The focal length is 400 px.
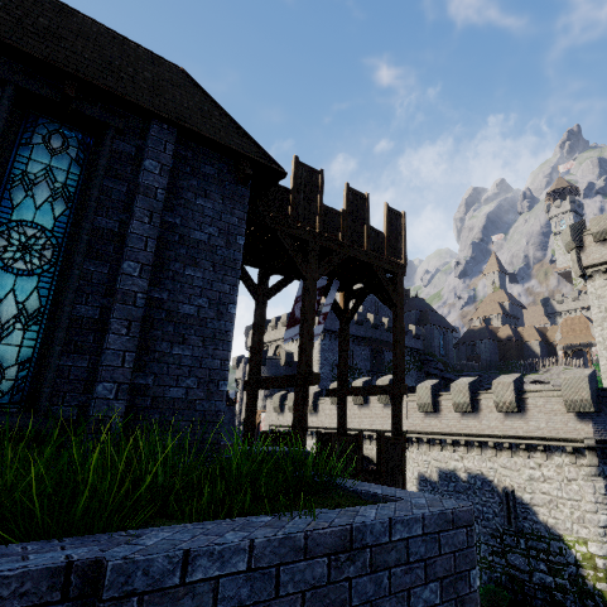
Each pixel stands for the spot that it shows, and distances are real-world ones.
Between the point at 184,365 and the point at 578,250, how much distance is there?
31.3 meters

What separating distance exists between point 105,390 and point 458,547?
516 cm

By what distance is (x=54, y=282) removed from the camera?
6615 millimetres

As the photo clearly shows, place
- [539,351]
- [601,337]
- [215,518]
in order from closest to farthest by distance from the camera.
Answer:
[215,518], [601,337], [539,351]

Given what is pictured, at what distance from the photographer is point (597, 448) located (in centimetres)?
1958

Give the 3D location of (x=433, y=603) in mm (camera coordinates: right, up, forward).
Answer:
(1147, -2624, 3490)

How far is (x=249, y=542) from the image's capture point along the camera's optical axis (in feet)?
8.89

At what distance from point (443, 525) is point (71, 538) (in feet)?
9.96

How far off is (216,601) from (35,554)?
1.04 metres

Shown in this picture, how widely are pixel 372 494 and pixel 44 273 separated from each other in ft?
19.0

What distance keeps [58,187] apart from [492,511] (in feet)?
86.8

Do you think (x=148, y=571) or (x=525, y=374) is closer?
(x=148, y=571)

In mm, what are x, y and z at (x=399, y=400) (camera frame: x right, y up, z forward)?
(3178, -3175, 13043)

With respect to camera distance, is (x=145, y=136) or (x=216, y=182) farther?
(x=216, y=182)

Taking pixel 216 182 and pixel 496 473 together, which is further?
pixel 496 473

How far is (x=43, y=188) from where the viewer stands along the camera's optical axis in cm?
679

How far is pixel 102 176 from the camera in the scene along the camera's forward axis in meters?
7.01

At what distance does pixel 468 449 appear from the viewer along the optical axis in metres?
25.3

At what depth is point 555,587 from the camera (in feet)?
65.0

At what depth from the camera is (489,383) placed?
60.7 m

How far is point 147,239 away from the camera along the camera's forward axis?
7.07 metres

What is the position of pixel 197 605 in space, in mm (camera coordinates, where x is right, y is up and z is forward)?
(-611, -1772, 2468)

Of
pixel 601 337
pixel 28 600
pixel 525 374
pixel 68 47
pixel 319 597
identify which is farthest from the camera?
pixel 525 374
